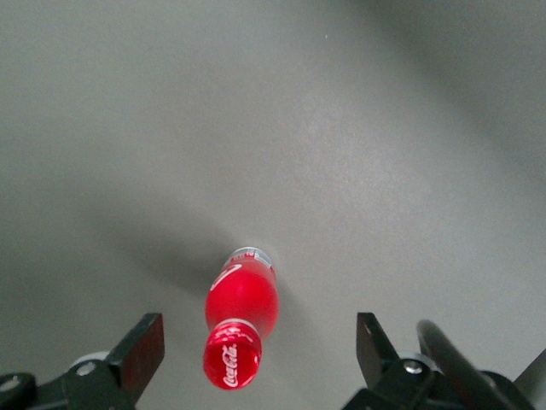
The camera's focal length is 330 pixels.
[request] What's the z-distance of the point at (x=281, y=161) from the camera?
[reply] About 33.0 centimetres.
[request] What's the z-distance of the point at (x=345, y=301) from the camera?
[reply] About 33.7 centimetres.
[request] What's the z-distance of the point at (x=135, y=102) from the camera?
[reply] About 31.9 centimetres.
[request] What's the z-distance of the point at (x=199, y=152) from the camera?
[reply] About 32.4 centimetres.
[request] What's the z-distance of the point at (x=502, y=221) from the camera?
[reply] About 34.7 centimetres.
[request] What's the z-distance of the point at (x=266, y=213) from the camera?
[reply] About 33.0 centimetres.
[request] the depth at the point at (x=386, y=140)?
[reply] About 33.6 centimetres.
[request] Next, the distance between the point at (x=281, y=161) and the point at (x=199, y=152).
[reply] About 8.2 centimetres.
